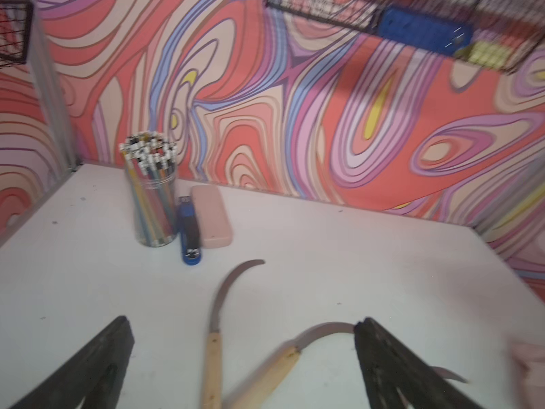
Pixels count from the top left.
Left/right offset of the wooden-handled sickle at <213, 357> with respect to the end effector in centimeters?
Should be 3.7 centimetres to the left.

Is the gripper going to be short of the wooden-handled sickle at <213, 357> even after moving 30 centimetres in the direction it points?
no

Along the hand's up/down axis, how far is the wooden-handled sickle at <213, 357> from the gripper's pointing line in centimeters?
A correction of 22.7 centimetres down.

